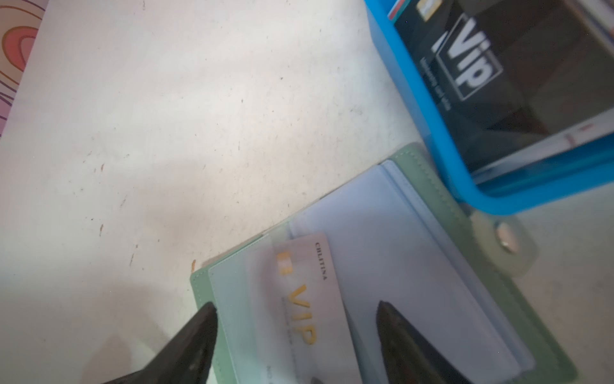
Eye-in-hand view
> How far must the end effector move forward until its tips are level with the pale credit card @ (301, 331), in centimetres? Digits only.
0.8
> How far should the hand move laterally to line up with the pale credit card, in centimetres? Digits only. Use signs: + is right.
0.5
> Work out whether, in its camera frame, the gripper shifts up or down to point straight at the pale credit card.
down
